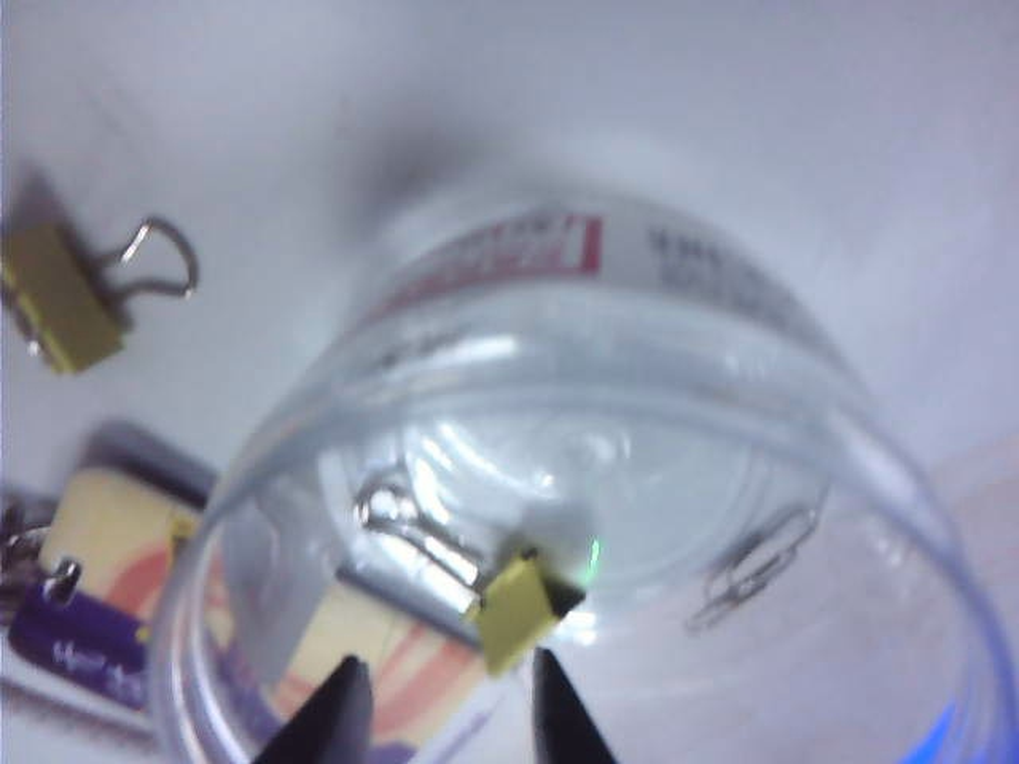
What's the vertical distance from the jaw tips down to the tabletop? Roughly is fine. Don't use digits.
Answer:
five centimetres
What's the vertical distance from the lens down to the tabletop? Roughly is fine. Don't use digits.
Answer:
twelve centimetres
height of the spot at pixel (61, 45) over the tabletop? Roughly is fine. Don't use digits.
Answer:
zero centimetres
